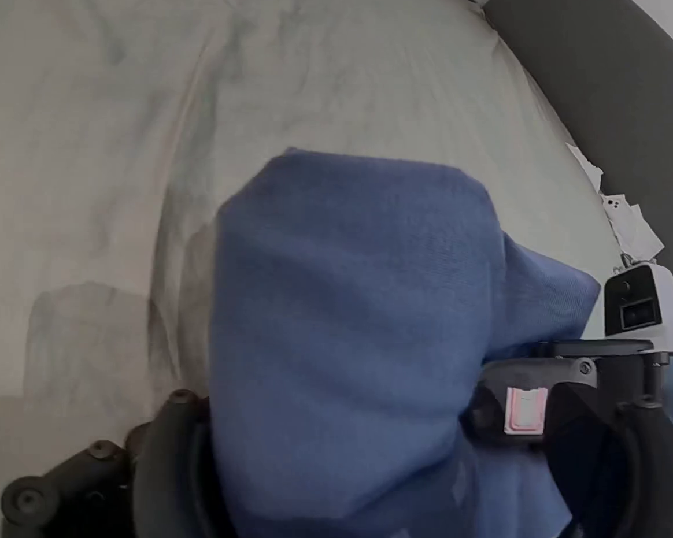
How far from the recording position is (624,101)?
614 millimetres

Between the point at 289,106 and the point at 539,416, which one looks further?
the point at 289,106

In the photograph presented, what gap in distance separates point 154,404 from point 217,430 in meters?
0.028

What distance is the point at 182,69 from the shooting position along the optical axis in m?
0.131

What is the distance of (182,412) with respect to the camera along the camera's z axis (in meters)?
0.081

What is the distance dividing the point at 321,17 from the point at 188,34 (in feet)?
0.431

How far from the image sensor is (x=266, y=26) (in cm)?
17.6

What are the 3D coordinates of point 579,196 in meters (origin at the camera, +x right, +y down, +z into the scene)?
(0.450, -0.131, 0.486)

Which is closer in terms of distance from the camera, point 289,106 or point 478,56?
point 289,106

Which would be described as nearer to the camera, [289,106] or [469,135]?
[289,106]

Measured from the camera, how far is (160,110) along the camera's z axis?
118mm

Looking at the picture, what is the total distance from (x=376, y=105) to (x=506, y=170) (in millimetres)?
180

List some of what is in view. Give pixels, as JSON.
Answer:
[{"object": "blue short-sleeved shirt", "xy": [345, 363]}]

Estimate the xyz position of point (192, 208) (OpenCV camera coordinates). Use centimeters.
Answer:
(-5.4, -2.0, 11.5)

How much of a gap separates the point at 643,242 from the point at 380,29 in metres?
0.839

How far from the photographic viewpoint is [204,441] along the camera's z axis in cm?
7.5

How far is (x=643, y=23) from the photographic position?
1.624ft

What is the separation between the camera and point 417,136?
22.1 centimetres
